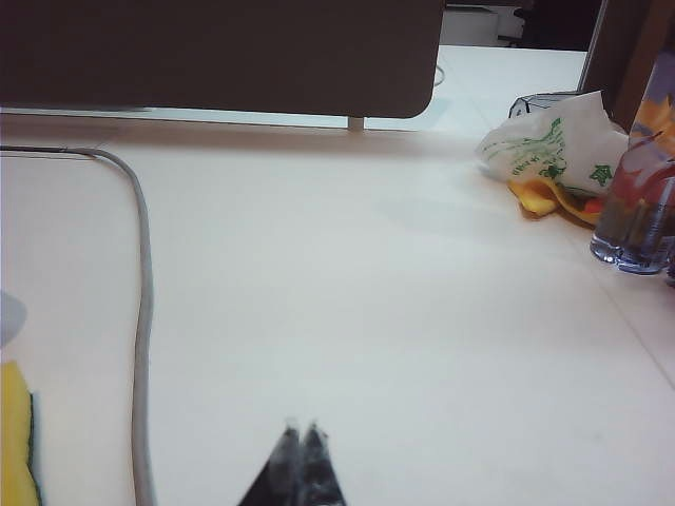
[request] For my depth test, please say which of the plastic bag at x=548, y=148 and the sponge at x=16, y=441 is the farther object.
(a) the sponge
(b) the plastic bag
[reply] (b)
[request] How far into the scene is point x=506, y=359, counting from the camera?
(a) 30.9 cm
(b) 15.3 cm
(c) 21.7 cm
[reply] (a)
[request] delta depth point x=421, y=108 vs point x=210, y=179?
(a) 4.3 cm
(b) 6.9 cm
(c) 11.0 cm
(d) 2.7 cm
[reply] (c)
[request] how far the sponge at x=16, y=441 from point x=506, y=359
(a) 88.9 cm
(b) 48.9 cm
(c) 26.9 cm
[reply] (c)
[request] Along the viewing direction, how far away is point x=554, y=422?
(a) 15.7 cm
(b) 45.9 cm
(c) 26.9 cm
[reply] (c)
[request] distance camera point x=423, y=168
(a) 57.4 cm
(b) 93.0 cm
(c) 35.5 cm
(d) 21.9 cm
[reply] (a)
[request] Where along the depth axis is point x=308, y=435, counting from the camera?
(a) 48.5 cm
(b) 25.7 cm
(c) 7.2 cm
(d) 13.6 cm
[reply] (b)
